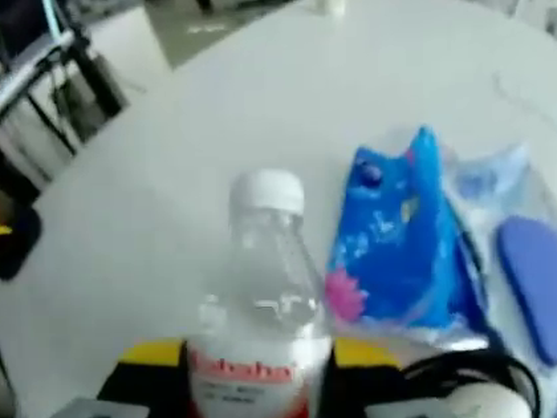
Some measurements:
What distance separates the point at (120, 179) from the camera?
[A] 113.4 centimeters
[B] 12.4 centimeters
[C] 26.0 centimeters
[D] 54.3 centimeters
C
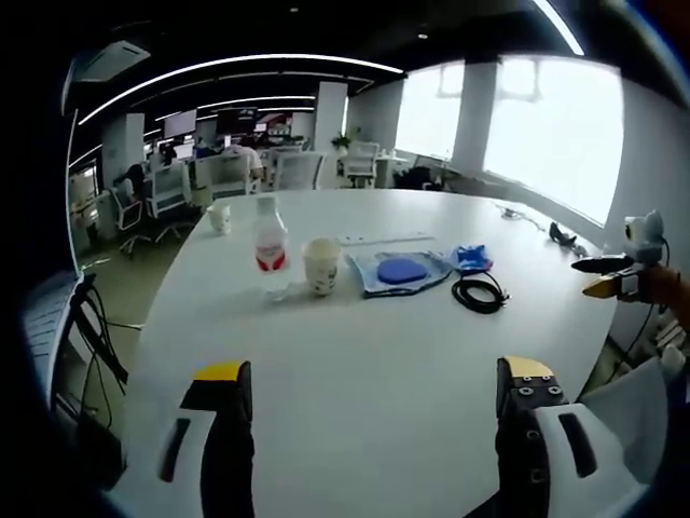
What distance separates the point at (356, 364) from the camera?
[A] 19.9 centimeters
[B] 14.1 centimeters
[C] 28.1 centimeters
C
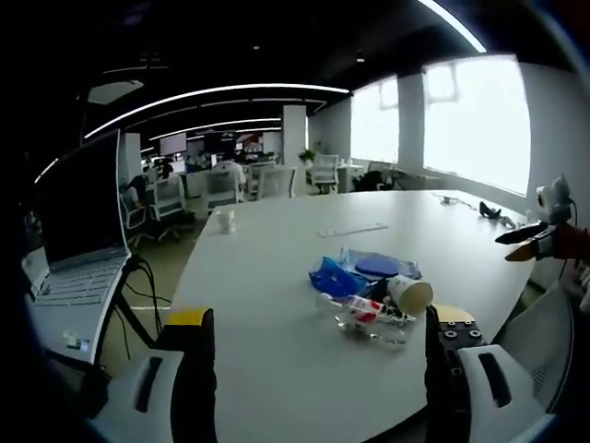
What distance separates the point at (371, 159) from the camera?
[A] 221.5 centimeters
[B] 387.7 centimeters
B
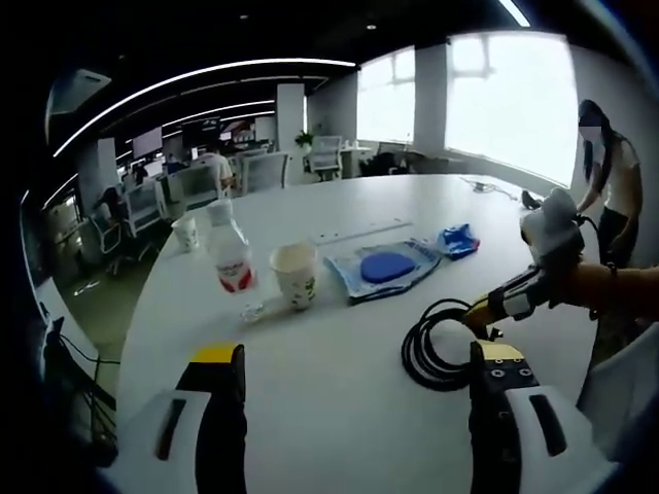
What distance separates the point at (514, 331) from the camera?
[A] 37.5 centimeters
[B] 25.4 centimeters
B
